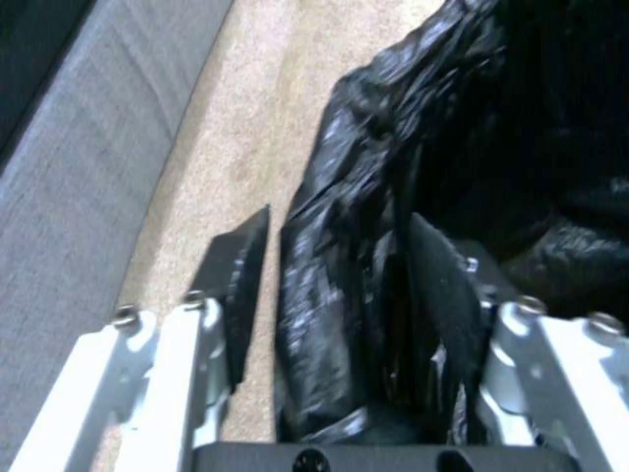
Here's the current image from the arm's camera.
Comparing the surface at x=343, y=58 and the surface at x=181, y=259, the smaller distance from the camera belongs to the surface at x=181, y=259.
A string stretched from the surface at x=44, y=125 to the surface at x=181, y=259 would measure 192mm.
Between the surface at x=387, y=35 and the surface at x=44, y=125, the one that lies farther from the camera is the surface at x=387, y=35.
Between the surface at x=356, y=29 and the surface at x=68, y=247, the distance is 498mm.
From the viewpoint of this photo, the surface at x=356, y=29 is 566mm away.
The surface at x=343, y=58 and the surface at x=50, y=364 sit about 516mm from each other.
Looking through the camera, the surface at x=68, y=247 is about 363mm away.
